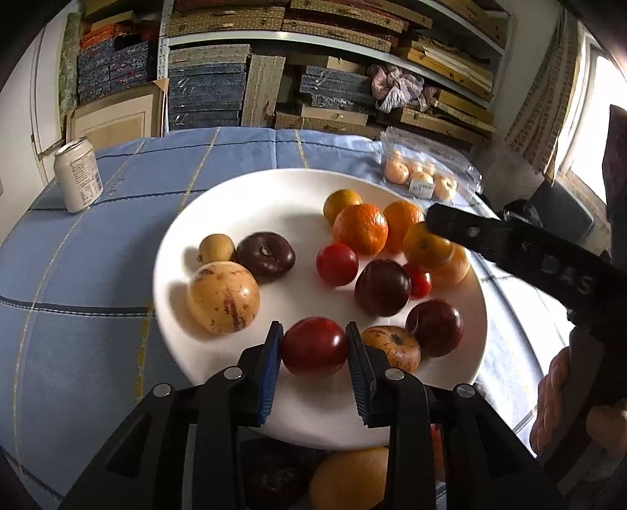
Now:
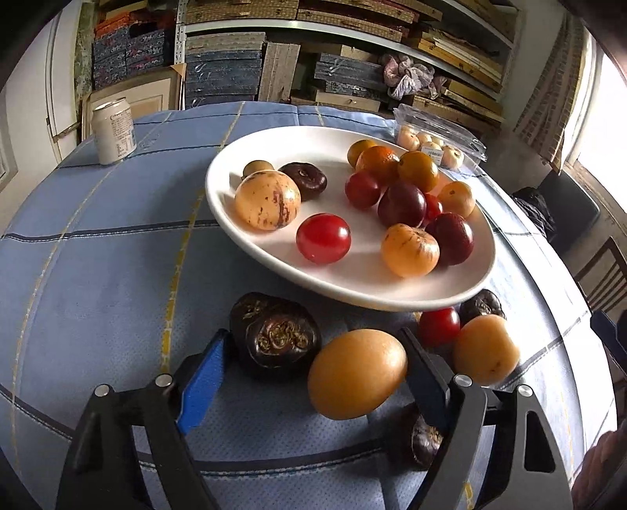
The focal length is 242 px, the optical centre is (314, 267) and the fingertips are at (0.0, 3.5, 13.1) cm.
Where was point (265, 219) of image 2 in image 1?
[218, 330]
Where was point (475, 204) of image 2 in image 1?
[470, 265]
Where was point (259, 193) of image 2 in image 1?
[207, 303]
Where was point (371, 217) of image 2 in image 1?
[346, 297]
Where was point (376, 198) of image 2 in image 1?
[353, 275]
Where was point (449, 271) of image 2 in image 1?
[433, 364]
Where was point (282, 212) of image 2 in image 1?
[237, 322]
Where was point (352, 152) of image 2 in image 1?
[329, 206]
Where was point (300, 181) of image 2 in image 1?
[262, 264]
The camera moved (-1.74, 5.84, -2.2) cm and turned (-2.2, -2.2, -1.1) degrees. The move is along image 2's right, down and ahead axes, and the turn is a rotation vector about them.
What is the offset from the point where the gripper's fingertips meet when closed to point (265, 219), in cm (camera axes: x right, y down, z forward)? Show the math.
Same point in image 1: (218, 330)
Lens distortion: small
With the camera's turn undone = (218, 330) rotated by (2.2, 2.2, 1.1) degrees = (228, 318)
Parallax in y = 318 - 219 = 99 px
Pixels from centre = 318 - 267 = 51 px
Depth = (focal length × move down - pixels from centre × move ahead) / parallax = (242 × 5.84 - 51 × (-2.2)) / 99 = (1413.28 - (-112.2)) / 99 = 1525.48 / 99 = 15.4 cm
Right of the camera ≈ -3.3 cm
Down from the camera ≈ -3.1 cm
From the fingertips = (right, down, depth) - fingertips = (-3.3, -3.1, 15.4) - (0.0, 3.5, 13.1) = (-3.3, -6.6, 2.3) cm
If I closed now, would that point be between the fingertips? no
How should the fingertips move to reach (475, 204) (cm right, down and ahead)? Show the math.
Same point in image 1: (470, 265)
Lens distortion: too large to triangulate
Estimated depth ≈ 20.6 cm
Right of the camera ≈ 16.9 cm
Down from the camera ≈ -6.6 cm
From the fingertips = (right, down, depth) - fingertips = (16.9, -6.6, 20.6) - (0.0, 3.5, 13.1) = (16.9, -10.1, 7.5) cm
If I closed now, would that point be between the fingertips? no
